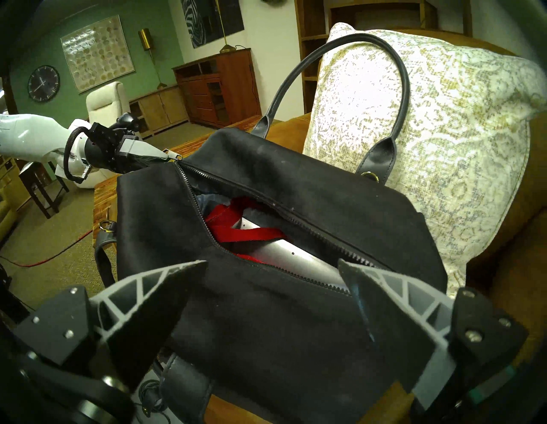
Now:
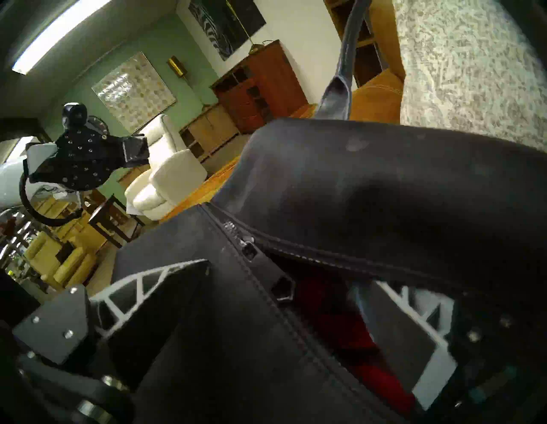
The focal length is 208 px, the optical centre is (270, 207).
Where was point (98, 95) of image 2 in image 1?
[63, 46]
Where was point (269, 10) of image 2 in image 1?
[251, 19]
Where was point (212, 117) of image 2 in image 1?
[165, 97]
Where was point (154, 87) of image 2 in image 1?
[117, 52]
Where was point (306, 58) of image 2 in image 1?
[269, 73]
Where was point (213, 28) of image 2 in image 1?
[193, 15]
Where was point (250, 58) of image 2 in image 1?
[220, 56]
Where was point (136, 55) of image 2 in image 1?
[112, 17]
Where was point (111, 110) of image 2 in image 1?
[69, 64]
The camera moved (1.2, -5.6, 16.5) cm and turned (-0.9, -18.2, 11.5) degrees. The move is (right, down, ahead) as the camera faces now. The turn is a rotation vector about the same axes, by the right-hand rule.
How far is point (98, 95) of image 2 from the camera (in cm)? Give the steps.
Match in image 1: (63, 46)
Lens distortion: too large to triangulate
Depth by eye: about 317.2 cm
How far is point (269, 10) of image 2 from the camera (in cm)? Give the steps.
Match in image 1: (251, 19)
Lens distortion: too large to triangulate
Depth by eye: about 177.6 cm
